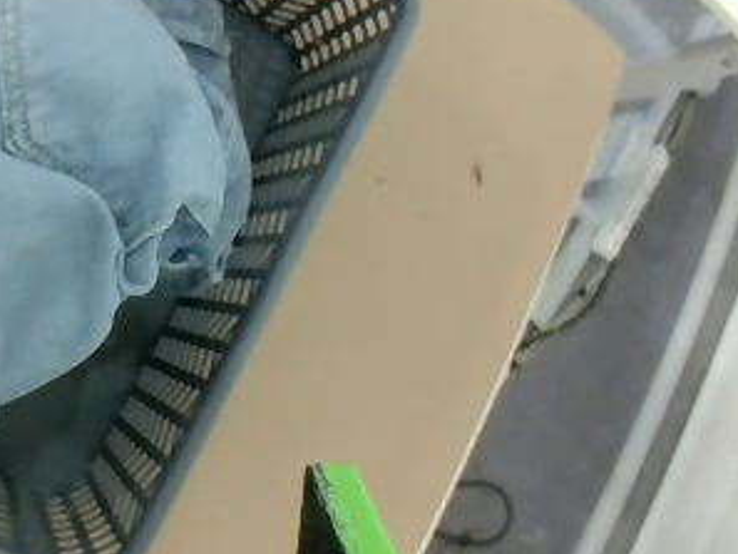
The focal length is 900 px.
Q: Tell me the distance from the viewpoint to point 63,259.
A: It's 12in away.
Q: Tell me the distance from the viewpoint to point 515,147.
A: It's 22in away.
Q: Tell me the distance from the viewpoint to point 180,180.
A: It's 12in away.
